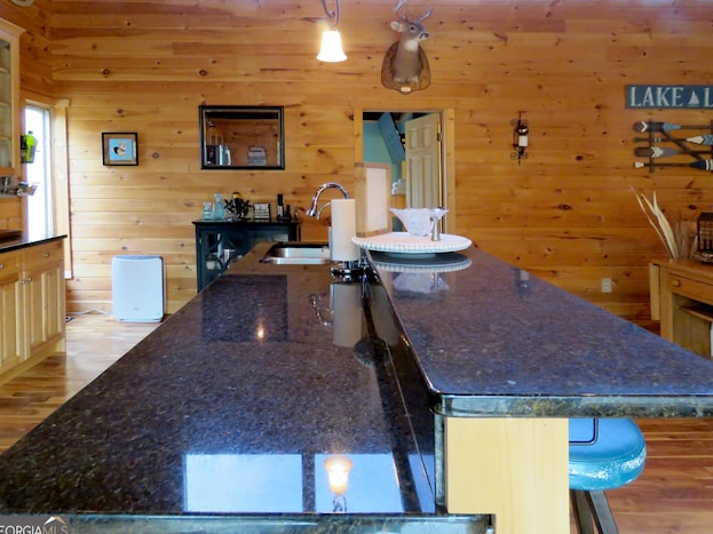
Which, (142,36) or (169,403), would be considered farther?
(142,36)

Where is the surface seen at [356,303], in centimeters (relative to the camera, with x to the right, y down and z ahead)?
(0, 11, 165)

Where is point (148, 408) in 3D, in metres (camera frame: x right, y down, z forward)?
(-0.32, 0.22, 0.87)

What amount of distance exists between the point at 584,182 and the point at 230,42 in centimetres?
343

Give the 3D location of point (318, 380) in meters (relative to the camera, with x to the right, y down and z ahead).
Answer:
(-0.07, 0.20, 1.01)

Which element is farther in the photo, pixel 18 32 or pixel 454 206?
pixel 454 206

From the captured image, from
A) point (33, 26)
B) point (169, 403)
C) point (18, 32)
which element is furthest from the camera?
point (33, 26)

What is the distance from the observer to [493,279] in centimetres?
140

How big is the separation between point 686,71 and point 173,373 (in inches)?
221

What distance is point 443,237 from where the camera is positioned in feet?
6.63

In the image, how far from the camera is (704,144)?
203 inches

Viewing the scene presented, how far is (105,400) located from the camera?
35.5 inches

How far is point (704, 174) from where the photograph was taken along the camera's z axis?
5194 mm

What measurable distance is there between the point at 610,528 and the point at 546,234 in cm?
425

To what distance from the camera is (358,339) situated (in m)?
1.27

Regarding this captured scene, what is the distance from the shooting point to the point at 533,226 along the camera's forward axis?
17.2ft

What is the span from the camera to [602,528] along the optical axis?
129 cm

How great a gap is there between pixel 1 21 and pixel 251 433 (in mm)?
3997

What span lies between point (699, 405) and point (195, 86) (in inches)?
201

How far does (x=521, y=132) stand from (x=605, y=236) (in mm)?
1257

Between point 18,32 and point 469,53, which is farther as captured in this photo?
point 469,53

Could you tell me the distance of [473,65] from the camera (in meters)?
5.09

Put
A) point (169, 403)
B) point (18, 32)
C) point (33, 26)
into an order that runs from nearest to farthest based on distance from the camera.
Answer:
point (169, 403)
point (18, 32)
point (33, 26)
